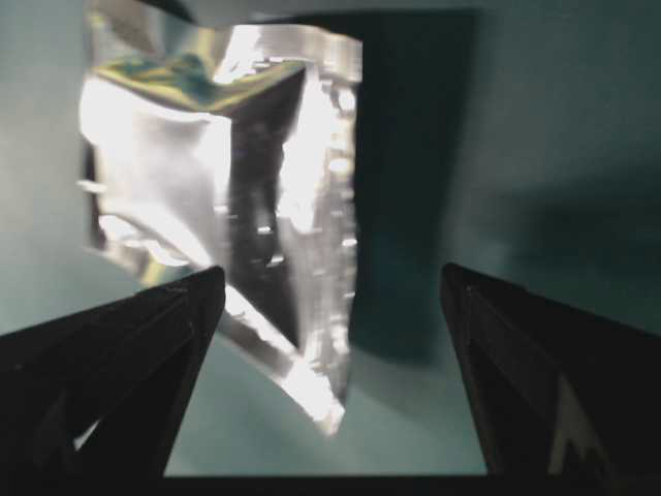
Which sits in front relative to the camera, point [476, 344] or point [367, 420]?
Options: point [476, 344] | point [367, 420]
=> point [476, 344]
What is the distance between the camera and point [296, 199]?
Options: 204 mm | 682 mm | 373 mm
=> 204 mm
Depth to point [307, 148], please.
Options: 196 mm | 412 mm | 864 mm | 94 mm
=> 196 mm
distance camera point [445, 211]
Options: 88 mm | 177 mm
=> 177 mm
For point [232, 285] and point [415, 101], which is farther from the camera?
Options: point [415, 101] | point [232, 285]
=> point [232, 285]
